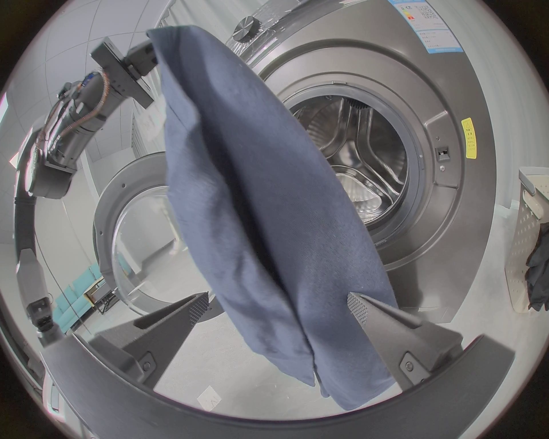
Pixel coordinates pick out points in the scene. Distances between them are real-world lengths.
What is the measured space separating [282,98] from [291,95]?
25mm

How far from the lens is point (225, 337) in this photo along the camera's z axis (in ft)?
1.730

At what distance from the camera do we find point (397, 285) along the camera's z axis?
0.254 metres

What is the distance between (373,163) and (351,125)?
142 millimetres

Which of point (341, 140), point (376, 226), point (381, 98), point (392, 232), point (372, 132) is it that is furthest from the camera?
point (341, 140)

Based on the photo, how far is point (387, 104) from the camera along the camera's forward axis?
139mm

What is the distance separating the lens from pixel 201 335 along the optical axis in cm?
56.6

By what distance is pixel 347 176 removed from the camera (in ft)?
1.627

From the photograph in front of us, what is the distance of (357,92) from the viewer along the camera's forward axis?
0.152 metres

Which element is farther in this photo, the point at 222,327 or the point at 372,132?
the point at 222,327

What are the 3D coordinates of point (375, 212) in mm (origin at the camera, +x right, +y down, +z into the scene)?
(374, -24, 485)

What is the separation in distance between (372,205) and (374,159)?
0.549 feet

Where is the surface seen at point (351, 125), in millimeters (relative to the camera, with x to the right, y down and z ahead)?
(248, -300, 396)

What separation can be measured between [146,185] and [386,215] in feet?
1.729

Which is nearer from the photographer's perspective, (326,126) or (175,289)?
(175,289)

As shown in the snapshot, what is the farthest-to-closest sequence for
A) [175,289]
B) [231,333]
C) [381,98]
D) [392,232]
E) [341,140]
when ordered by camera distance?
[231,333] → [341,140] → [175,289] → [392,232] → [381,98]

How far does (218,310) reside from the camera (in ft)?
1.177

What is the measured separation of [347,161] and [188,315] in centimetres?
56.4

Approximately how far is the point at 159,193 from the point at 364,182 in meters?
0.608

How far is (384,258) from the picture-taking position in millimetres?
256

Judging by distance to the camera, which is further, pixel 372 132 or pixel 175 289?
pixel 372 132

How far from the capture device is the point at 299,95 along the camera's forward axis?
197mm

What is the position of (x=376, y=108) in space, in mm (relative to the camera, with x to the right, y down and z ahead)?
(140, -152, 150)
